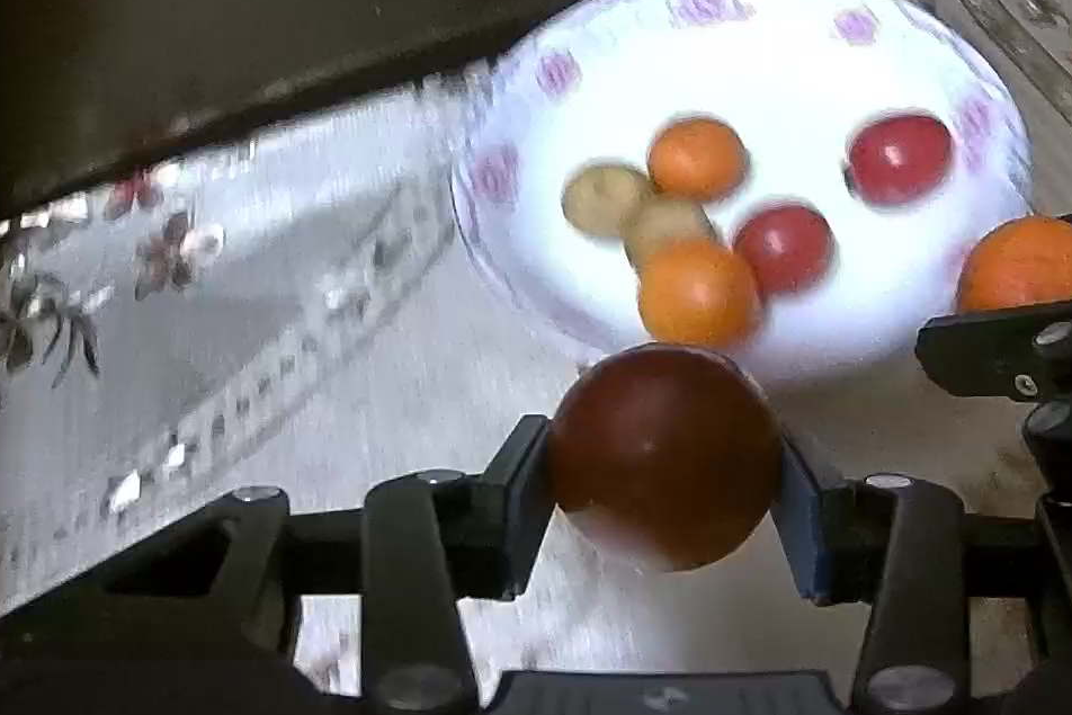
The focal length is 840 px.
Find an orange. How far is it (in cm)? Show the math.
Location: (696, 297)
Edge pixels: (639, 292), (758, 292)
Span in pixels = 758 − 639 = 119 px
Actual span ≈ 3.1 cm
Depth = focal length × actual span ÷ span in pixels = 840 × 3.1 ÷ 119 = 21.9 cm
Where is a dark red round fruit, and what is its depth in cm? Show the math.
Location: (902, 155)
Edge pixels: (900, 114), (900, 204)
Span in pixels = 204 − 114 = 90 px
Actual span ≈ 2.8 cm
Depth = focal length × actual span ÷ span in pixels = 840 × 2.8 ÷ 90 = 26.1 cm
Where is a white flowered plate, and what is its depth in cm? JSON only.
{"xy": [789, 53], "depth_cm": 30.5}
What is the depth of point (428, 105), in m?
0.32
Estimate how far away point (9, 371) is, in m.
0.25
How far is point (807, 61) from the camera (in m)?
0.30
